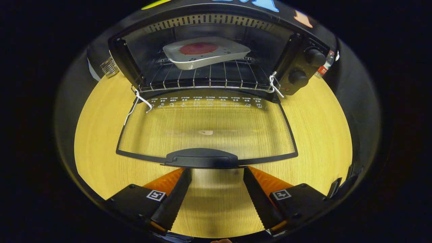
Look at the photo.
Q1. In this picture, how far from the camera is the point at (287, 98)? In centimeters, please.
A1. About 22.7 cm.

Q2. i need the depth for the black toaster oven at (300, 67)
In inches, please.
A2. 4.8 in.

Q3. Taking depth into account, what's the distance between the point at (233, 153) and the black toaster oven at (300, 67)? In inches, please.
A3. Roughly 8.2 in in a straight line.

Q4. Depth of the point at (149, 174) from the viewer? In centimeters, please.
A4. The camera is 13.5 cm from the point at (149, 174).

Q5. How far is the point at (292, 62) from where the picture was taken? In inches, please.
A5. I'd estimate 4.6 in.

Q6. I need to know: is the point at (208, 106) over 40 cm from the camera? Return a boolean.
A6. False

